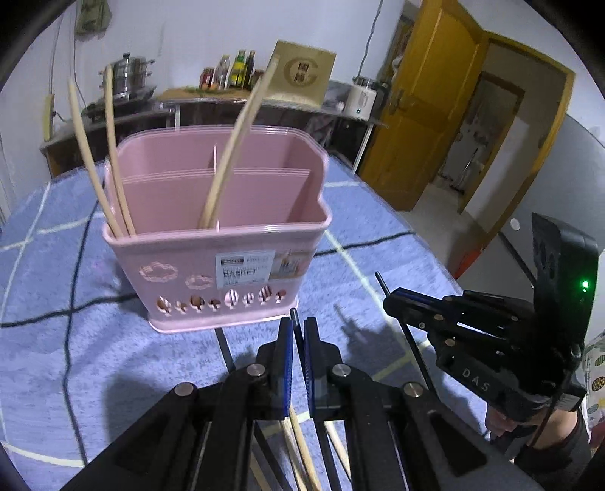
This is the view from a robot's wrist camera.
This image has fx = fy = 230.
> If you measured straight from the pink basket near (212, 264) to the spot at pixel (369, 233) with a ruler, what would you get? Give it in millimeters.
That's roughly 255 millimeters.
> If you measured straight from the spot at pixel (357, 228) to the spot at pixel (437, 198) with a ruler, what would you get? Give it in millimeters.
That's roughly 2888 millimeters.
> If you measured straight from the spot at pixel (257, 178) to the spot at pixel (473, 394) with a ruler, what would you get? Give it in millimeters.
That's roughly 327 millimeters.
> If you measured straight from the spot at pixel (431, 212) to the spot at pixel (194, 77) with a ruler, what would you get? Give it in millimeters.
That's roughly 2420 millimeters.
> What's the camera depth reading for the pink basket near (212, 264)? Give it in millimeters.
It's 139 millimeters away.
> Please report the distance between the lens and the spot at pixel (431, 212). Give it in millimeters.
Around 2152 millimeters.
> camera to the spot at pixel (257, 178) distance pls
Give it in millimeters.
I'd say 152 millimeters.
> Please report the distance between the lens and the spot at pixel (473, 394). Give it in millimeters.
Roughly 189 millimeters.
